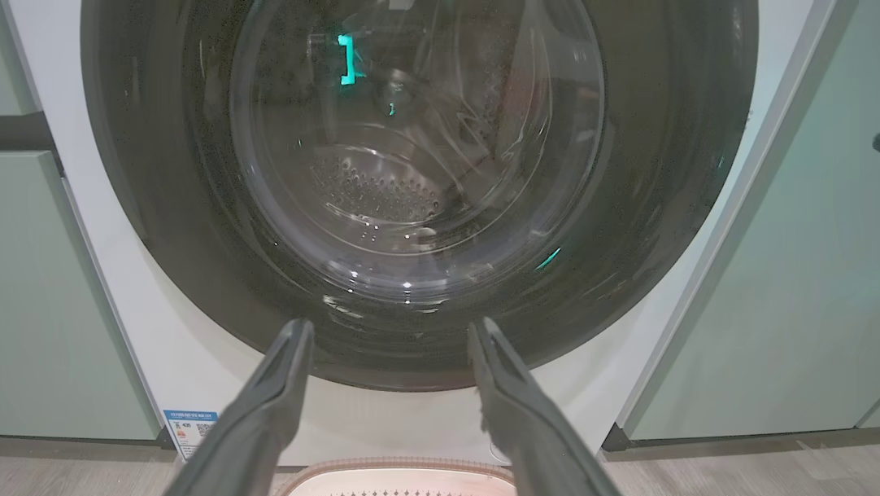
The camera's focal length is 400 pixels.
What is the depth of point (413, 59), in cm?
32.0
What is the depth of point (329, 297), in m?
0.39
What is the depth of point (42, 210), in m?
0.35
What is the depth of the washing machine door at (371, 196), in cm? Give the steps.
True span ~ 47.7 cm
Edge pixels: (117, 196), (716, 196)
Span in pixels = 716 - 117 = 599 px
Distance = focal length * true span / span in pixels = 400 * 47.7 / 599 = 31.9 cm
